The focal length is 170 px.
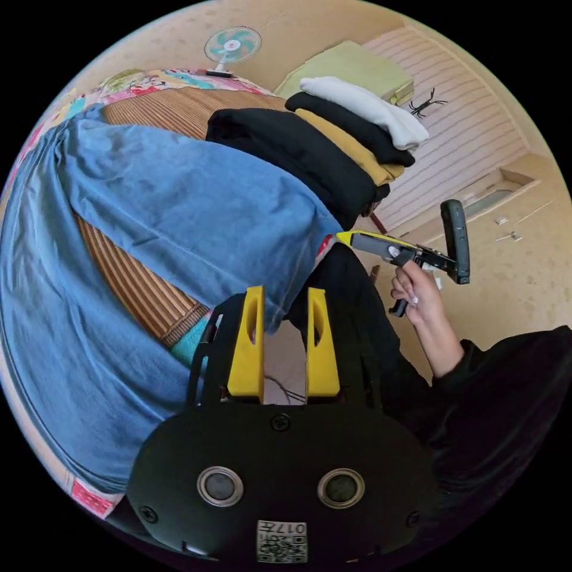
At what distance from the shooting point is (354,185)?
29.4 centimetres

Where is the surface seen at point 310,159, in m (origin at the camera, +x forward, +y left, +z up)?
(0.260, -0.041, 0.253)

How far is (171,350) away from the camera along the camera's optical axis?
15.0 cm

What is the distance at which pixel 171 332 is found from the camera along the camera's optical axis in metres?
0.155

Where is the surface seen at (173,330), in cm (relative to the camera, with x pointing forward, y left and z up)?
(15.6, 12.7, -4.1)

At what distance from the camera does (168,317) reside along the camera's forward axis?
0.156 metres

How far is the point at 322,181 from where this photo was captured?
0.907 feet

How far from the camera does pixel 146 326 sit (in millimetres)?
138

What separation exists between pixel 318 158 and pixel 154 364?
1.345 ft

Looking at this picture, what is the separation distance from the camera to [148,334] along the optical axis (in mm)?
133

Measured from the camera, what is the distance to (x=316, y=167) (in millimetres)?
264

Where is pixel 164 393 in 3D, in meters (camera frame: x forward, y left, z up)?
(0.135, 0.137, -0.110)

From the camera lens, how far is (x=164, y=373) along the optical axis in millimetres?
138
